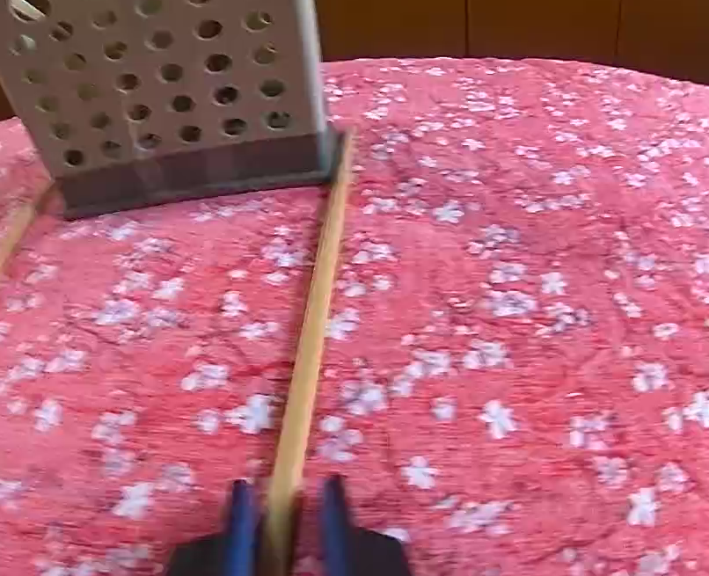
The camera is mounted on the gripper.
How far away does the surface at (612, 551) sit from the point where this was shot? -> Approximately 10.9 cm
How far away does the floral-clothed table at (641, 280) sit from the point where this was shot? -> Approximately 17.5 cm
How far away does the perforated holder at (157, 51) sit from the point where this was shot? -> Approximately 18.1 cm
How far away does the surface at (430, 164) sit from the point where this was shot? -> Approximately 23.4 cm
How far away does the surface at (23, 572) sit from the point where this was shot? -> Approximately 10.9 cm
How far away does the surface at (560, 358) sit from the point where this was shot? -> Approximately 15.3 cm
